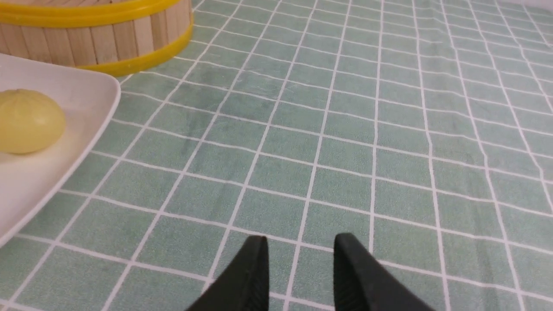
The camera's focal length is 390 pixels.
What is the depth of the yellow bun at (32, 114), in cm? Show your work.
True span ~ 4.3 cm
Edge pixels: (32, 90), (32, 151)
Span in pixels = 151 - 90 = 61 px
Distance = focal length * true span / span in pixels = 390 * 4.3 / 61 = 27.5 cm
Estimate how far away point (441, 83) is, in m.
0.44
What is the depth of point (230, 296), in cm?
8.2
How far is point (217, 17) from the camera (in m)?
0.50
